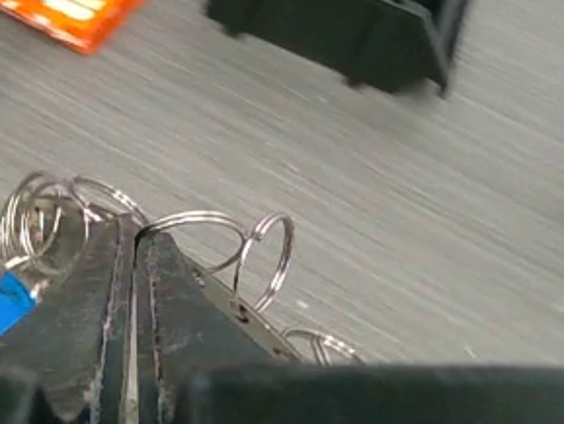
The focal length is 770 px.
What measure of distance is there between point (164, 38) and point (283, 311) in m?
0.206

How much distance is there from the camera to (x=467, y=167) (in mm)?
524

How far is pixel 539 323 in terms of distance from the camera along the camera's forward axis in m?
0.473

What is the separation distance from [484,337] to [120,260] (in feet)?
1.214

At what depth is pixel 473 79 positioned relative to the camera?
1.870 feet

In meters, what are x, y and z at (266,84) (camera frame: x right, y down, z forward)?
(-0.011, -0.085, 0.513)

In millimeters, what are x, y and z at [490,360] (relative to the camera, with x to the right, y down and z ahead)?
(112, 80, 451)

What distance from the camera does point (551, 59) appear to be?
0.605 metres

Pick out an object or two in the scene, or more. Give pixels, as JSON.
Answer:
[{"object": "blue-headed silver key", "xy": [8, 305]}]

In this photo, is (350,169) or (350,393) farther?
(350,169)

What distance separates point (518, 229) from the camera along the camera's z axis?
507 millimetres

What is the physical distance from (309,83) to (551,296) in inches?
7.76

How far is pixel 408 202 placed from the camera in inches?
19.43

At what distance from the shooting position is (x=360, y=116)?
0.521 metres

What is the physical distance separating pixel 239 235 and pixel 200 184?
0.040 m

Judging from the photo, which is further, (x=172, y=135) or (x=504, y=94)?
(x=504, y=94)

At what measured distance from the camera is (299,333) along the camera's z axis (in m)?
0.406

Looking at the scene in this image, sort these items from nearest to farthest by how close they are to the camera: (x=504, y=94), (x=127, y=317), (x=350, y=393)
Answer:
(x=350, y=393) → (x=127, y=317) → (x=504, y=94)
